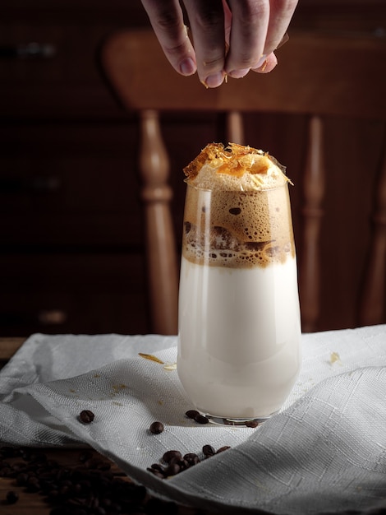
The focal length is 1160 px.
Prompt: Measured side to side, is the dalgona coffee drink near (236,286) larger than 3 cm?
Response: yes

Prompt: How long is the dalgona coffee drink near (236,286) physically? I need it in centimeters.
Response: approx. 15.3 cm

